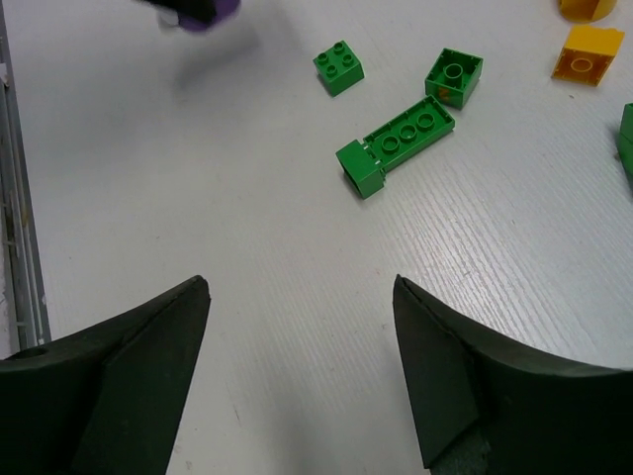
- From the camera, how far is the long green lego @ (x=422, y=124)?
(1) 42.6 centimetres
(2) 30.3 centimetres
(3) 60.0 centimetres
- 2
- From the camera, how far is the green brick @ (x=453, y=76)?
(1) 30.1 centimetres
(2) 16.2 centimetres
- 1
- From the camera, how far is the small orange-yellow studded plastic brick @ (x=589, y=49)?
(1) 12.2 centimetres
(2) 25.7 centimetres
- 2
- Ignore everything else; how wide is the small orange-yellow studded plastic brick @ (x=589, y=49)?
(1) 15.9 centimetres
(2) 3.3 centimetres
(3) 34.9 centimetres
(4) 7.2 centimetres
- 2
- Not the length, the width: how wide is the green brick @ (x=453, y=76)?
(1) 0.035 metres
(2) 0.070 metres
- 1
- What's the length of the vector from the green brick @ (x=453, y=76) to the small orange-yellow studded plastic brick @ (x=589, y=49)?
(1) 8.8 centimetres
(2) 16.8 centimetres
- 1
